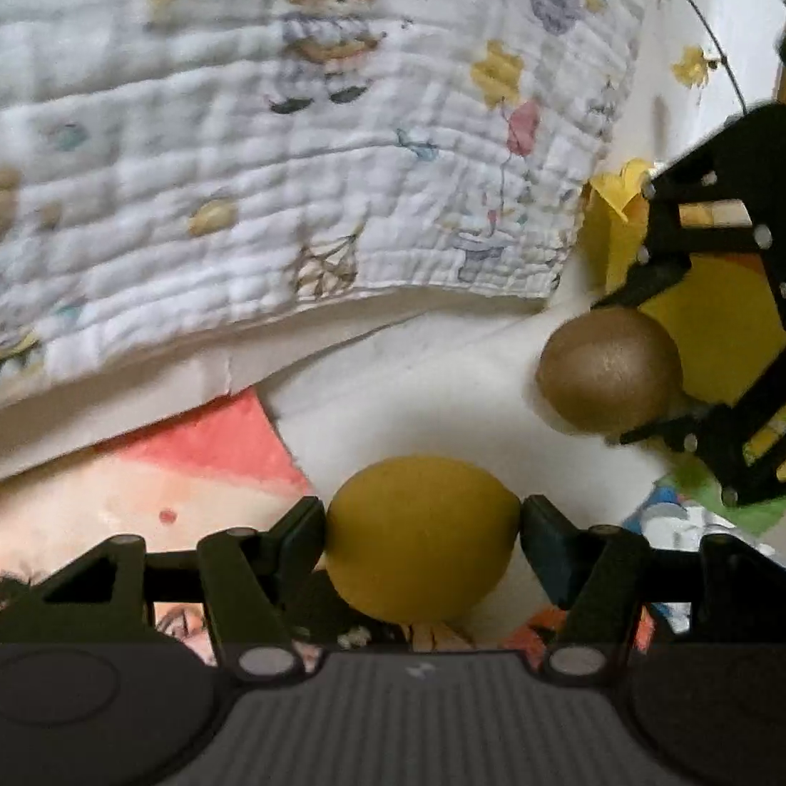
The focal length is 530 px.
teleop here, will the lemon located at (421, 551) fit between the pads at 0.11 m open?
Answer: Yep
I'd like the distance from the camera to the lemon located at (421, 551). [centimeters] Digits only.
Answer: 13.9
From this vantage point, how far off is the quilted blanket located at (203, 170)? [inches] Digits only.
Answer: 5.7
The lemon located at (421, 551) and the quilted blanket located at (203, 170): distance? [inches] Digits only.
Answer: 5.2
